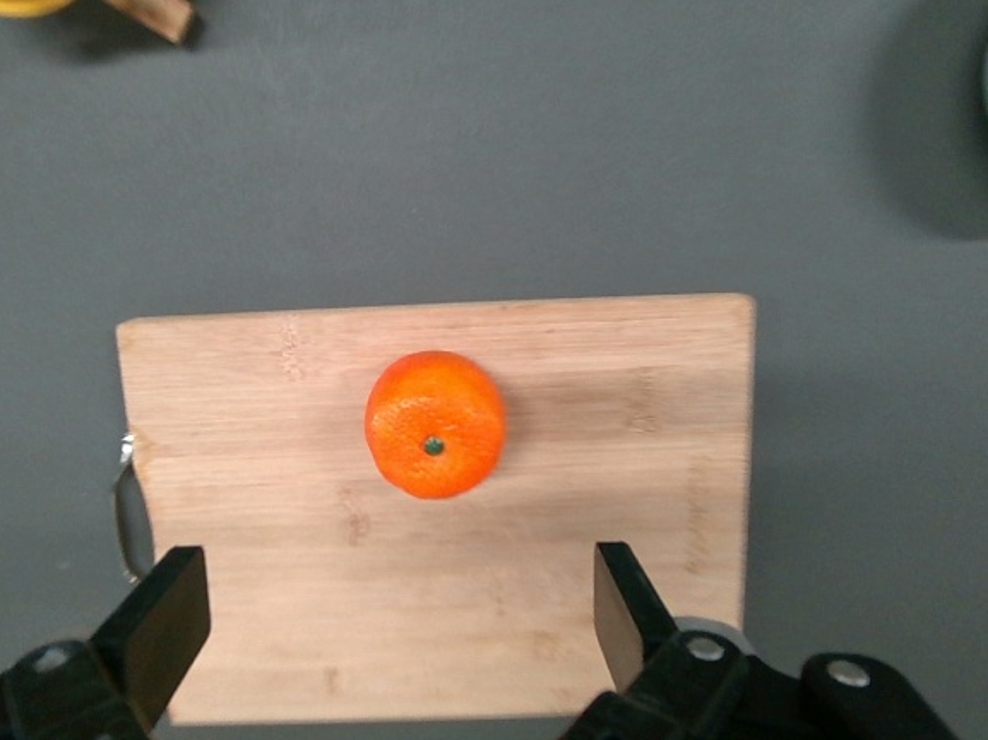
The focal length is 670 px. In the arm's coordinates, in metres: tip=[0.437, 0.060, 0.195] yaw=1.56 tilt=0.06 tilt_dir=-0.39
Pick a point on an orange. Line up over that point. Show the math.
Orange: pixel (434, 415)
Going straight down, the gripper lands at: (429, 430)
Offset right in the picture ~ 0.003 m
Offset up in the picture ~ 0.007 m
Picture right, in the arm's axes = (cos(yaw), sin(yaw)) = (cos(1.56), sin(1.56)) = (0.011, 1.000)
Picture up, in the arm's axes = (-sin(yaw), cos(yaw)) = (-1.000, 0.011)
Move = offset right * picture right + offset up * picture up = 0.003 * (0.011, 1.000) + 0.007 * (-1.000, 0.011) = (-0.007, 0.003) m
Goal = tip + move = (0.437, 0.060) + (-0.007, 0.003) = (0.430, 0.063) m
Length of the move = sqrt((-0.007)**2 + 0.003**2) = 0.008 m
Lined up before moving (within 0.02 m)? 0.008 < 0.02, so yes
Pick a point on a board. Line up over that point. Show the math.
Board: pixel (369, 602)
Going straight down, the gripper lands at: (429, 430)
Offset right in the picture ~ -0.039 m
Offset up in the picture ~ -0.115 m
Picture right, in the arm's axes = (cos(yaw), sin(yaw)) = (cos(1.56), sin(1.56)) = (0.011, 1.000)
Picture up, in the arm's axes = (-sin(yaw), cos(yaw)) = (-1.000, 0.011)
Move = offset right * picture right + offset up * picture up = -0.039 * (0.011, 1.000) + (-0.115) * (-1.000, 0.011) = (0.115, -0.040) m
Goal = tip + move = (0.437, 0.060) + (0.115, -0.040) = (0.552, 0.020) m
Length of the move = sqrt(0.115**2 + (-0.040)**2) = 0.122 m
Lined up before moving (within 0.02 m)? 0.122 >= 0.02, so no
